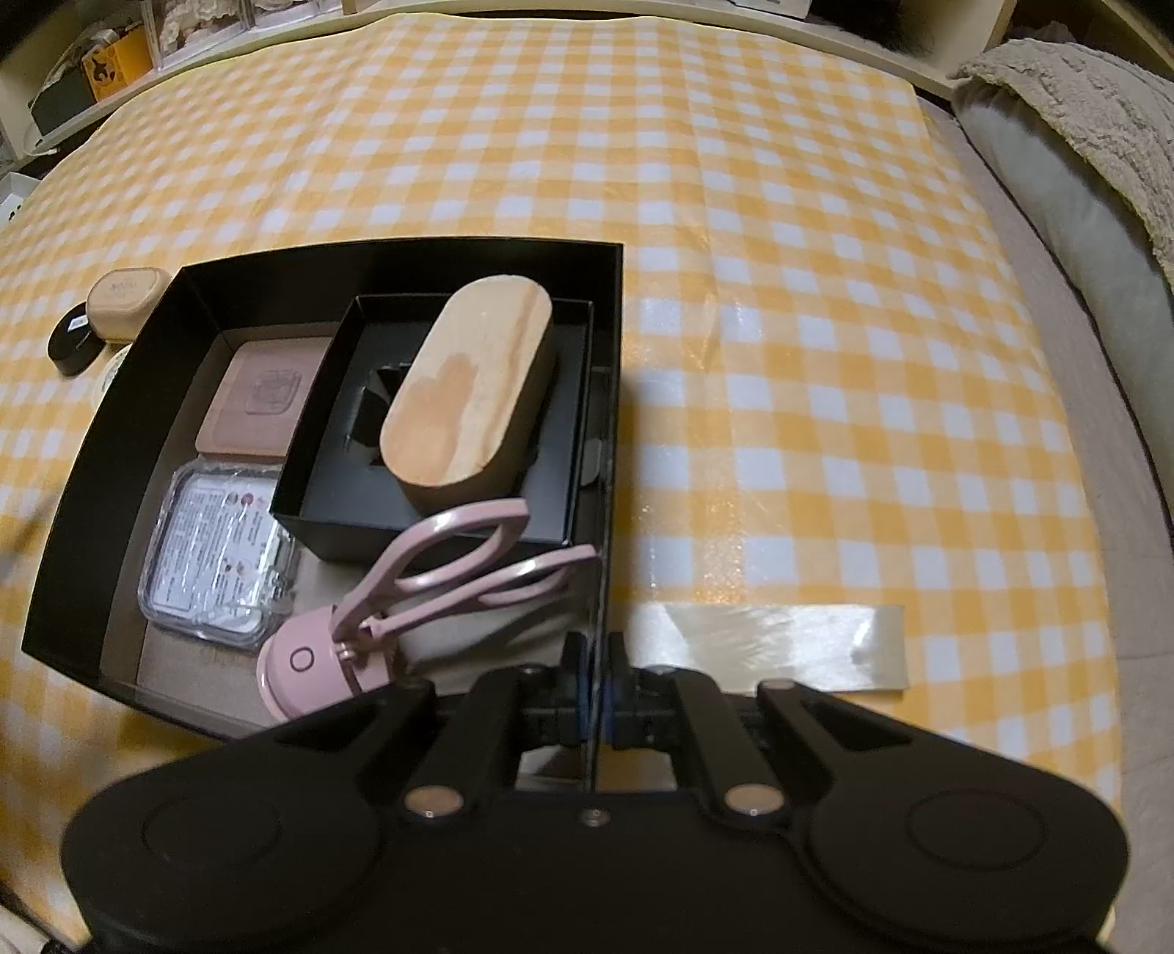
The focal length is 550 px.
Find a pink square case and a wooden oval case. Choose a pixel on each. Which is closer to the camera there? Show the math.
Pink square case: at (265, 396), depth: about 19.9 cm
Wooden oval case: at (469, 388), depth: about 14.6 cm
Comparison: 14.6 < 19.9
Answer: wooden oval case
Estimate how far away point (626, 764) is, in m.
0.146
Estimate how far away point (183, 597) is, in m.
0.162
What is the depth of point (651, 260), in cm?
26.0
